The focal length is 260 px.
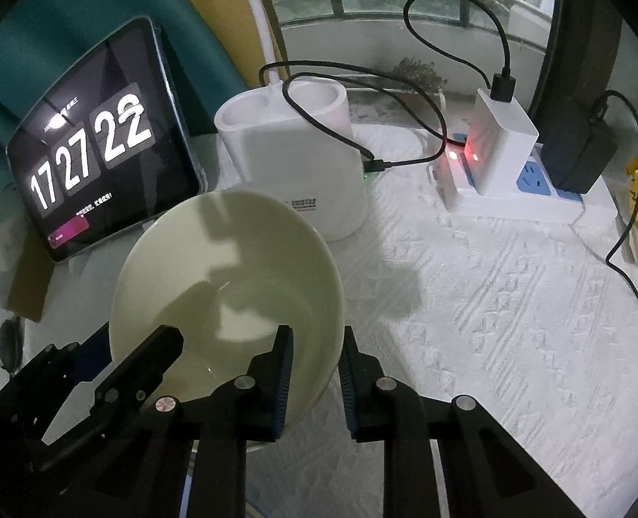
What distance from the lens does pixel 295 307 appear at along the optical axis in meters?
0.148

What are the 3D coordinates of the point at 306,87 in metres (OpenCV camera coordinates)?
(-0.007, -0.112, 0.146)

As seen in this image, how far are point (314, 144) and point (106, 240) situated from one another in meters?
0.240

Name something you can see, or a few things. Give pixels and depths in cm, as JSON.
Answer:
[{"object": "white textured cloth", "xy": [488, 304], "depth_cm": 13.8}, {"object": "power strip", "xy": [511, 204], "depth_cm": 14.5}]

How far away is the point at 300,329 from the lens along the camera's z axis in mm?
143

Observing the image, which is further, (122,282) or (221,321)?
(221,321)

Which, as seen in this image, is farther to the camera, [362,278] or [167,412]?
[362,278]

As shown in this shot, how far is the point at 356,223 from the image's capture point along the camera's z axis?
17.7cm

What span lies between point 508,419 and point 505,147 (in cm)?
15.7

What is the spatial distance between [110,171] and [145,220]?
58mm

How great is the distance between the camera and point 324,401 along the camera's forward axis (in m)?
0.134

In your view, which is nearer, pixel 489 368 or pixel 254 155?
pixel 489 368

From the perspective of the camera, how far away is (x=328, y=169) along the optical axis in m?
0.175

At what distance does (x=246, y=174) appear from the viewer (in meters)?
0.181

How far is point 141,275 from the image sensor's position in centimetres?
12.1

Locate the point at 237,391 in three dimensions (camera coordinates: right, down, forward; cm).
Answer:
(-2.5, 4.1, 7.1)

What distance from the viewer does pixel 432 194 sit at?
17.8cm

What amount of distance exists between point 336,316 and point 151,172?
0.191 metres
